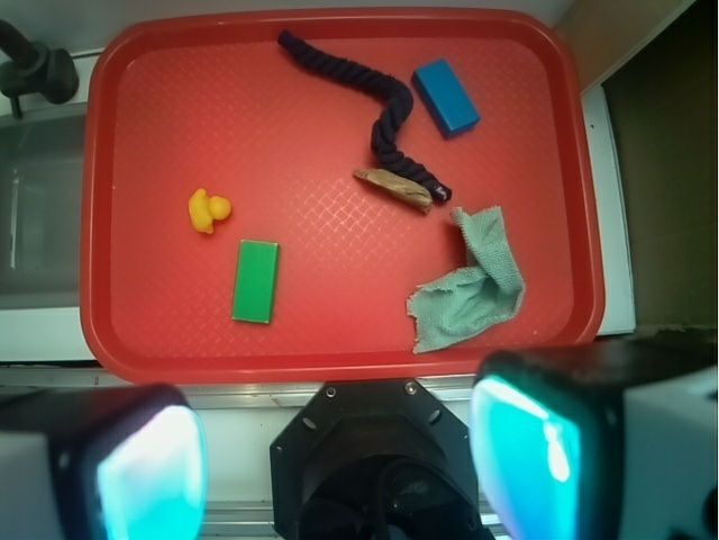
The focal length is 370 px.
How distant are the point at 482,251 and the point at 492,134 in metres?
0.108

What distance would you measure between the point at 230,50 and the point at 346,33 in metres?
0.103

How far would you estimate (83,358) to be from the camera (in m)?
0.300

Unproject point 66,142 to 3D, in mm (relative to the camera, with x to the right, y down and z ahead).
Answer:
(-248, -120, 316)

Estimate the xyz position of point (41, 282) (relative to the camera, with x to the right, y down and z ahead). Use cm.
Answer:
(-26.3, 0.7, 30.6)

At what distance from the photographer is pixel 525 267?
301 mm

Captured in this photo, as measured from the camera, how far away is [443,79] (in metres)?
0.305

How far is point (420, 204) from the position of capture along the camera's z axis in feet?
0.964

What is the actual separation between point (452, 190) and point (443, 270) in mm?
68

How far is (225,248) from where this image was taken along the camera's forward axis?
0.303 metres

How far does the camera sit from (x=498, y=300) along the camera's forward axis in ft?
0.956

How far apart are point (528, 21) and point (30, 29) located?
441 mm

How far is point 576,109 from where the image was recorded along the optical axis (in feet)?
0.984

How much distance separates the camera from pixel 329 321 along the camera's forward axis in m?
0.299

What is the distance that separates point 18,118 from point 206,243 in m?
0.229

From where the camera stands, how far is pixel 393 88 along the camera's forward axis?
0.979 feet

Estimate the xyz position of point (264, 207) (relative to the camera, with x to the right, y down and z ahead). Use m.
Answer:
(-0.064, -0.056, 0.306)

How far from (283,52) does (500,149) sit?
0.206m
